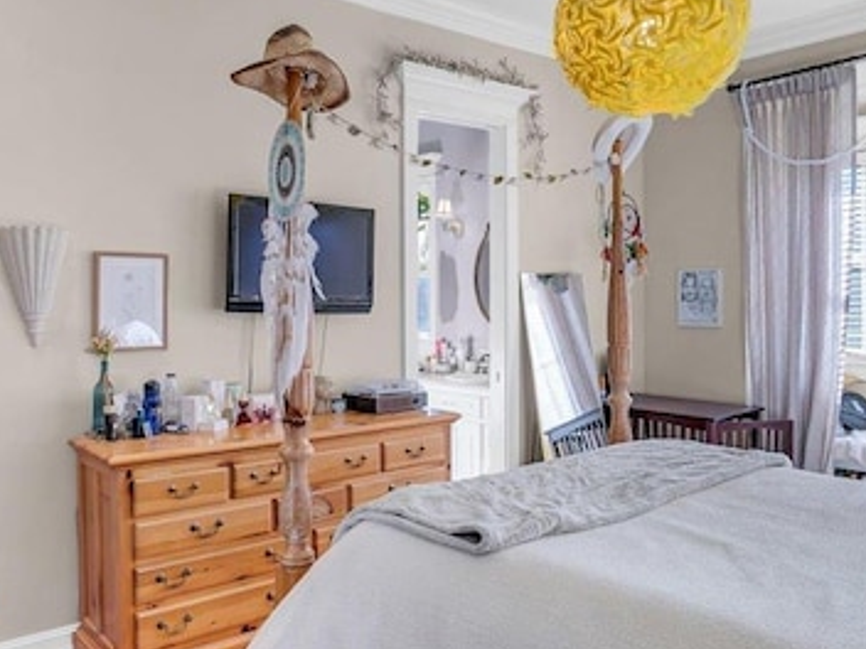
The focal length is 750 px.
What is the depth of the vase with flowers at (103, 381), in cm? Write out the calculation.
Edges: (102, 331), (102, 438)
Actual span ≈ 39.2 cm
Span in the image = 438 - 331 = 107 px
Distance from the camera = focal length × actual span / span in the image = 750 × 39.2 / 107 = 274.8 cm
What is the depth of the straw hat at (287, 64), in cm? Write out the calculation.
Edges: (270, 35), (340, 107)
Actual span ≈ 27.3 cm
Span in the image = √((340 - 270)² + (107 - 35)²) = 100 px
Distance from the camera = focal length × actual span / span in the image = 750 × 27.3 / 100 = 204.8 cm
